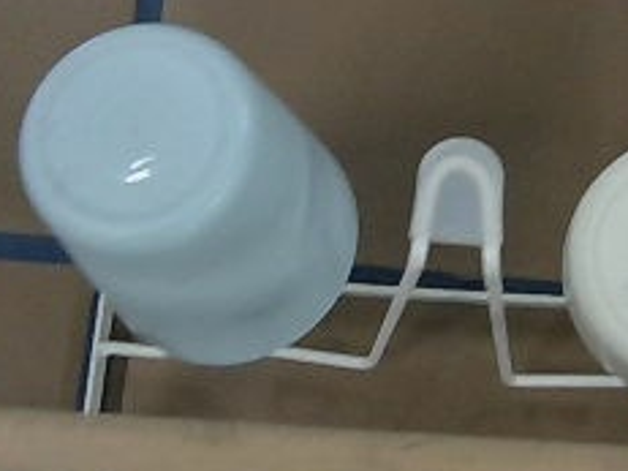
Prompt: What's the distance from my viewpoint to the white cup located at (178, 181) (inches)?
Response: 11.1 inches

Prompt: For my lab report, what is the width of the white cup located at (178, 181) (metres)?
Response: 0.061 metres

